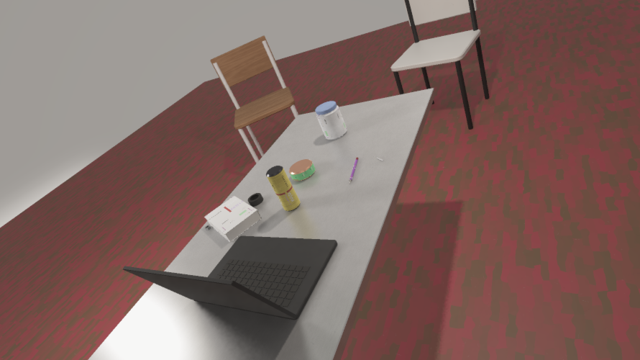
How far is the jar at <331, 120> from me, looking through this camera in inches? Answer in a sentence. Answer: The jar at <331, 120> sits about 54.2 inches away.
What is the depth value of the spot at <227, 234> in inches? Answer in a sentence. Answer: I'd estimate 43.4 inches.
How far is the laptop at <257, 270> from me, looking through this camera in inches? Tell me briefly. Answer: Somewhere near 36.9 inches.
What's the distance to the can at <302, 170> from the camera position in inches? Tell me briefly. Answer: About 48.7 inches from the camera.
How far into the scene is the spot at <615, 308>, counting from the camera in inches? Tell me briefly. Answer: 45.7 inches or so.
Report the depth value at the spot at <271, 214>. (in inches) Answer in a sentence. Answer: It's roughly 45.4 inches from the lens.
